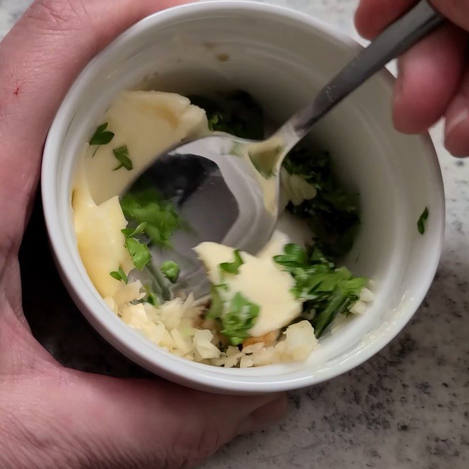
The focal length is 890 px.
what length is the butter slice at (254, 285)
Answer in centimetres.
2.8 centimetres
Please report the distance between the lens and the butter at (140, 136). Answer in centimetres.
22.0 centimetres
How far would I have to move to get from the butter at (140, 136) to the butter slice at (254, 285) in a straight line in centimetres?
4.6 centimetres
How far does the butter slice at (254, 285) lie from the point of view of this shot in centimetres?
21.1 centimetres
